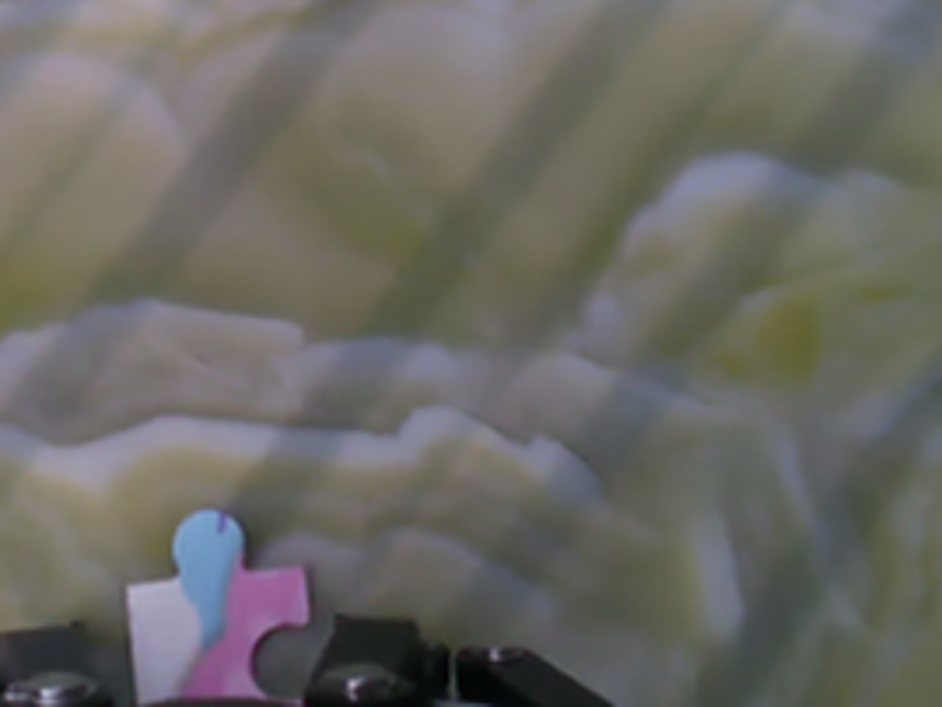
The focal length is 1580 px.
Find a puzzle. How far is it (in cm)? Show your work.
Pixel: (201, 617)
Edge pixels: (127, 608), (306, 602)
Size in pixels = √((306 − 127)² + (608 − 602)²) = 179 px
Real size ≈ 2.9 cm
Depth = focal length × real size ÷ size in pixels = 1580 × 2.9 ÷ 179 = 25.6 cm
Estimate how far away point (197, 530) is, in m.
0.26
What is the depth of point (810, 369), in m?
0.27
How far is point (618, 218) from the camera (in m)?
0.27
